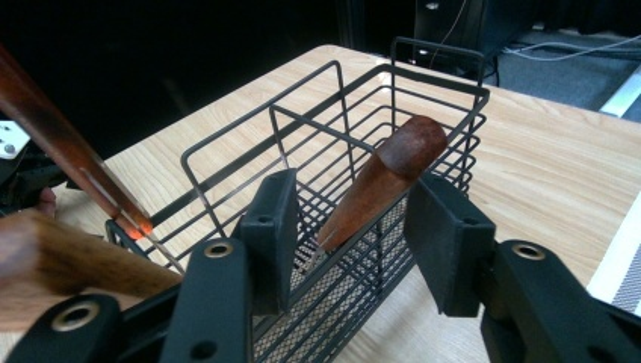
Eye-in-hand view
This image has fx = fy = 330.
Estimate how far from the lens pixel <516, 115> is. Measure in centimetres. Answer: 37.5
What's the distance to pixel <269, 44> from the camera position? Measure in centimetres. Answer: 128.4
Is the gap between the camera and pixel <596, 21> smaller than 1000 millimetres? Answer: no
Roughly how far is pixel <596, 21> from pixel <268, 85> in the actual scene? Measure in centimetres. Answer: 194.5
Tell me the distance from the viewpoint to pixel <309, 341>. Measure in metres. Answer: 0.227
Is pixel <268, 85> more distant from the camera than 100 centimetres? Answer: no
